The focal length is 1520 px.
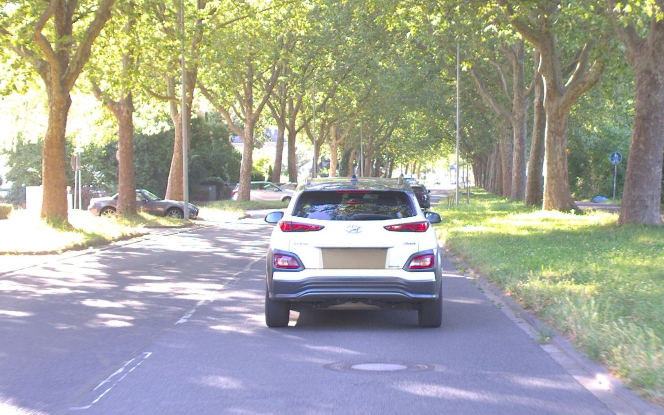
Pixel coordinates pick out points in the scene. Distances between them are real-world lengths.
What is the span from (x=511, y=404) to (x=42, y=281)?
44.6 ft

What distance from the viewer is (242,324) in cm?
1601

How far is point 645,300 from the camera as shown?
52.5 feet

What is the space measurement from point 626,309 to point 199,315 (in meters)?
4.84

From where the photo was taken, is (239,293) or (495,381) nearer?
(495,381)

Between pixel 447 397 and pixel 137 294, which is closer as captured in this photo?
pixel 447 397

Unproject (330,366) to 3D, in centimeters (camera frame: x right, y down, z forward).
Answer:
(-1, 129, 1247)

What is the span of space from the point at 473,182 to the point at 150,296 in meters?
53.6

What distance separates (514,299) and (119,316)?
5.21 metres

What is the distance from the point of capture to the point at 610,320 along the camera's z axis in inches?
544

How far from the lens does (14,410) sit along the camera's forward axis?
10.2 metres

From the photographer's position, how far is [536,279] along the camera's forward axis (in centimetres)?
2070

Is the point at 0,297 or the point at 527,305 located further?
the point at 0,297

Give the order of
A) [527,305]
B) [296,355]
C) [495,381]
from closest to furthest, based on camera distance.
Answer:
[495,381] → [296,355] → [527,305]

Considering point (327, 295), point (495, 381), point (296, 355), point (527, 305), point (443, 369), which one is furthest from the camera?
point (527, 305)

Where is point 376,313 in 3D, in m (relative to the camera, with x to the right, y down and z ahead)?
(0.45, 1.07, 15.42)

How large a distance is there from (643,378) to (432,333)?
4.22 meters

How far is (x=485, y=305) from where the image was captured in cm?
1870

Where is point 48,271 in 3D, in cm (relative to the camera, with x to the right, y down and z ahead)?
(-465, 105, 2507)

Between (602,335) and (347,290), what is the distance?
2643 millimetres

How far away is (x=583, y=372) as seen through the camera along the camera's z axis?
12491 millimetres

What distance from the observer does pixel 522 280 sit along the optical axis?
20.3m

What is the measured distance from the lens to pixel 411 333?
49.6 feet
